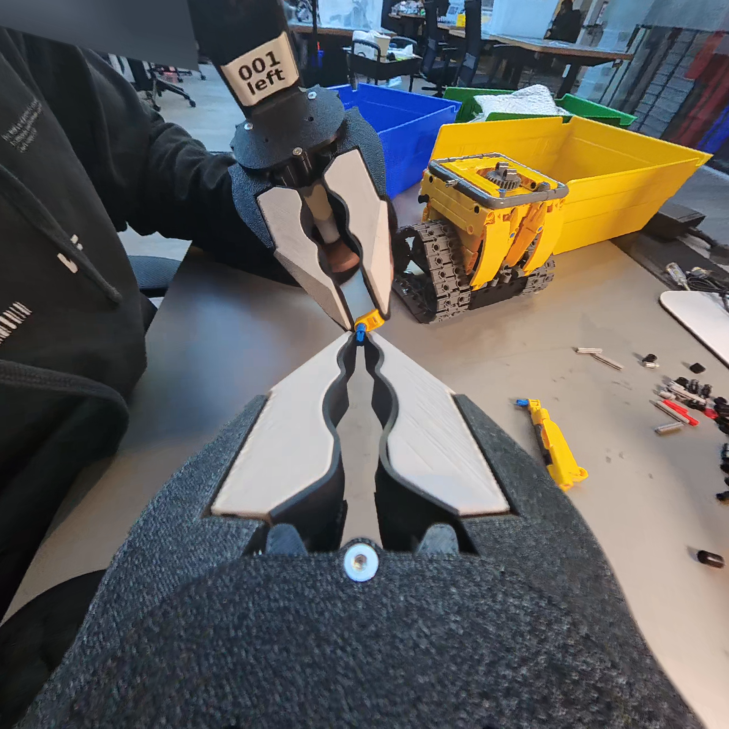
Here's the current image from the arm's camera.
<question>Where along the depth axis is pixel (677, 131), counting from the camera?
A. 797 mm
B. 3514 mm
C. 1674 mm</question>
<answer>B</answer>
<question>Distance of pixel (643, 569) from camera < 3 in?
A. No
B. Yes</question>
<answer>A</answer>
